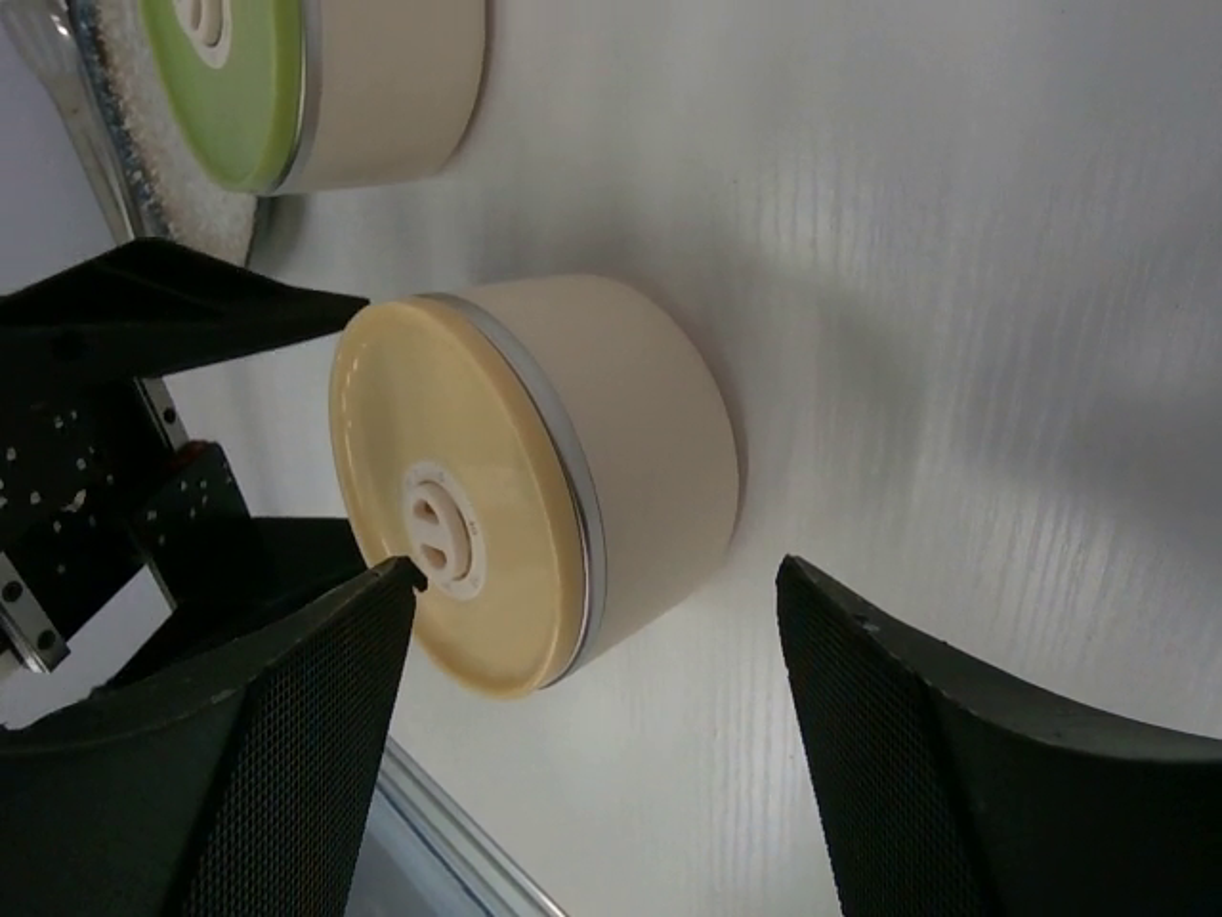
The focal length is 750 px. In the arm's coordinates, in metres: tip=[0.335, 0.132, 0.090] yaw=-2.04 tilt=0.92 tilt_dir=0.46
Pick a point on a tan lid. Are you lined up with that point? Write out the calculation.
Tan lid: pixel (447, 463)
Where the gripper would land if it went straight down: (805, 469)
Offset right in the image ≈ -0.071 m
Offset up in the image ≈ -0.002 m
Image right, in the arm's axes = (cos(yaw), sin(yaw)) = (cos(-2.04), sin(-2.04)) = (-0.452, -0.892)
Image up, in the arm's axes = (-sin(yaw), cos(yaw)) = (0.892, -0.452)
Move = offset right × image right + offset up × image up = -0.071 × (-0.452, -0.892) + (-0.002) × (0.892, -0.452) = (0.030, 0.064) m
Target = tip + move = (0.335, 0.132) + (0.030, 0.064) = (0.365, 0.196) m
Distance to move = √(0.030² + 0.064²) = 0.071 m
Lined up (within 0.02 m)? 0.071 ≥ 0.02, so no
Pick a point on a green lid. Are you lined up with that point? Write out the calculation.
Green lid: pixel (226, 56)
Where the gripper would land if it went straight down: (805, 469)
Offset right in the image ≈ -0.177 m
Offset up in the image ≈ 0.105 m
Image right, in the arm's axes = (cos(yaw), sin(yaw)) = (cos(-2.04), sin(-2.04)) = (-0.452, -0.892)
Image up, in the arm's axes = (-sin(yaw), cos(yaw)) = (0.892, -0.452)
Move = offset right × image right + offset up × image up = -0.177 × (-0.452, -0.892) + 0.105 × (0.892, -0.452) = (0.174, 0.110) m
Target = tip + move = (0.335, 0.132) + (0.174, 0.110) = (0.509, 0.242) m
Distance to move = √(0.174² + 0.110²) = 0.206 m
Lined up (within 0.02 m)? 0.206 ≥ 0.02, so no
